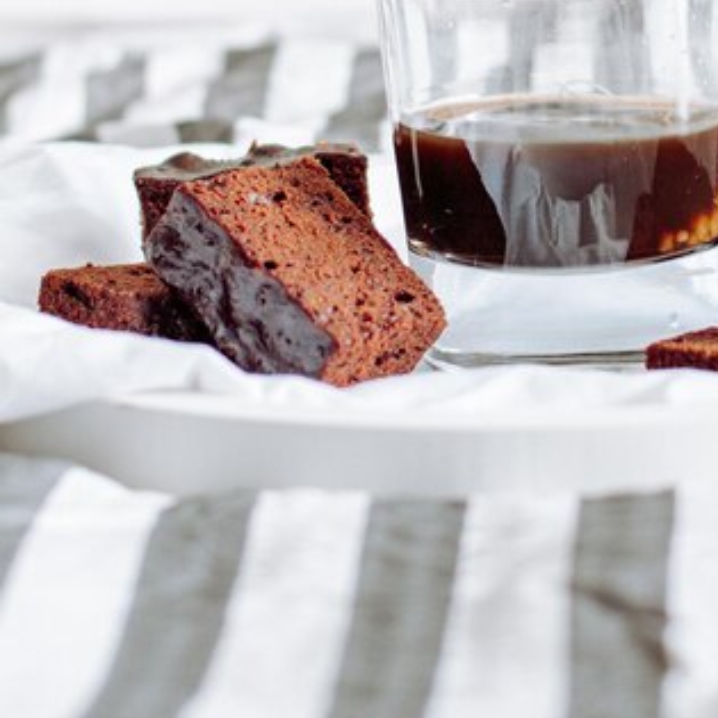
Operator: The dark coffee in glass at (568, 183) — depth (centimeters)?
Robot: 67.0 centimeters
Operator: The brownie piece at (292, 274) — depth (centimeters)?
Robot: 64.7 centimeters
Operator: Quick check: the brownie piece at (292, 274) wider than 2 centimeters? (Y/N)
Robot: Y
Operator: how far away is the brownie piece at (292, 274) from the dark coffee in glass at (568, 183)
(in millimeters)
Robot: 63 millimeters
